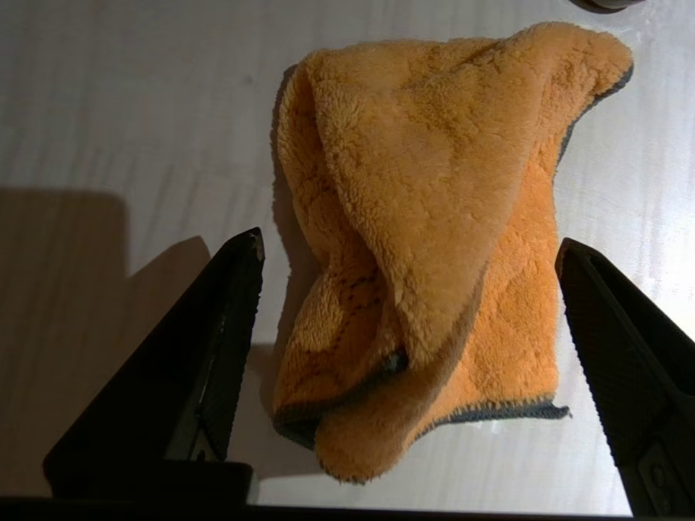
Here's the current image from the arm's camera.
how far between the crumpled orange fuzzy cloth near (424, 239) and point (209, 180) 3.5 inches
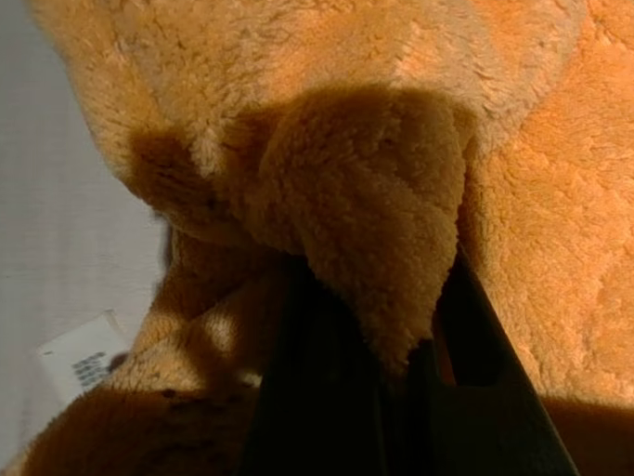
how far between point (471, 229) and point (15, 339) 4.6 inches
